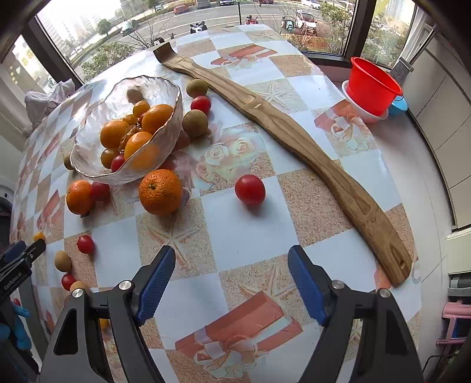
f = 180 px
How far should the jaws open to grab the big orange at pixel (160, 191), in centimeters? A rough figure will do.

Around 4 centimeters across.

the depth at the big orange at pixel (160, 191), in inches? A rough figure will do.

5 inches from the camera.

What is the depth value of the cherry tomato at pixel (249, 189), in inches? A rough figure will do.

About 5 inches.

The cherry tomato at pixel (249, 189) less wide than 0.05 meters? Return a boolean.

true

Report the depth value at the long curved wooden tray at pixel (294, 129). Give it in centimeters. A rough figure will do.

I'd say 15 centimeters.

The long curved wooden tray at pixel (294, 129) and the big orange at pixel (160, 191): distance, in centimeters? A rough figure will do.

About 13 centimeters, straight-line.

